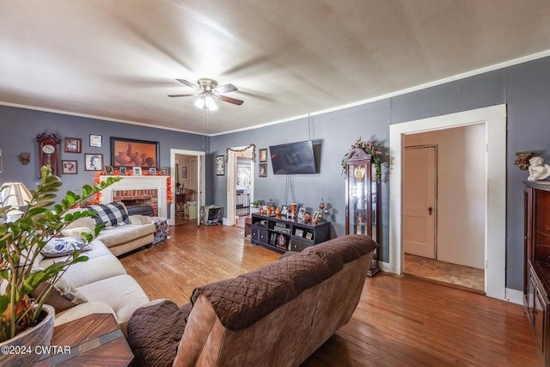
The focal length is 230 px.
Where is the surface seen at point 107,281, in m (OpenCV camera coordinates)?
(-1.54, 0.91, 2.15)

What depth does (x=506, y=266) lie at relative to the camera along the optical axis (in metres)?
2.54

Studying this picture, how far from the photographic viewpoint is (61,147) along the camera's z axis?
466 cm

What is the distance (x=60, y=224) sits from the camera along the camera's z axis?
817mm

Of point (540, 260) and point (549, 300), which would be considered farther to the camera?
point (540, 260)

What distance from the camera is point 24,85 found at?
10.6ft

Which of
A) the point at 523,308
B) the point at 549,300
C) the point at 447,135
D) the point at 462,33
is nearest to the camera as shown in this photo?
the point at 549,300

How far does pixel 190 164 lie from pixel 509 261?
28.0 ft

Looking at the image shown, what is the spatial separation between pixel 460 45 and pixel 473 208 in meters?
2.54

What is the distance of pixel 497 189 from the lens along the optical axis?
8.42 ft

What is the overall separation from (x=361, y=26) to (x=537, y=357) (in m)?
2.92

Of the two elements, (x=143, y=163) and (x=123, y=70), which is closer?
(x=123, y=70)

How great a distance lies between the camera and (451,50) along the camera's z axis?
2242 millimetres

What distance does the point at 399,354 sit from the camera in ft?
6.04

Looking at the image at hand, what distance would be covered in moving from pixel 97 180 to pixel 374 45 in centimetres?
573

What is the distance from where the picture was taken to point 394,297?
105 inches

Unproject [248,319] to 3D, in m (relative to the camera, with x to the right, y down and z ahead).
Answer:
(-0.10, 0.53, 0.91)

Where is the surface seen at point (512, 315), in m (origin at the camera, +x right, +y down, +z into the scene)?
(2.35, 1.31, 2.29)

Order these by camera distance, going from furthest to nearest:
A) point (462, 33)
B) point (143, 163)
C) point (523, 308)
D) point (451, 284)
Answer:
point (143, 163)
point (451, 284)
point (523, 308)
point (462, 33)

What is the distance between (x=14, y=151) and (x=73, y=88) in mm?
2189

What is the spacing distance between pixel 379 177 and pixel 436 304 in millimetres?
1667

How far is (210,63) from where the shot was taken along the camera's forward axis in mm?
2510

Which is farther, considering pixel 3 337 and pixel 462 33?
pixel 462 33
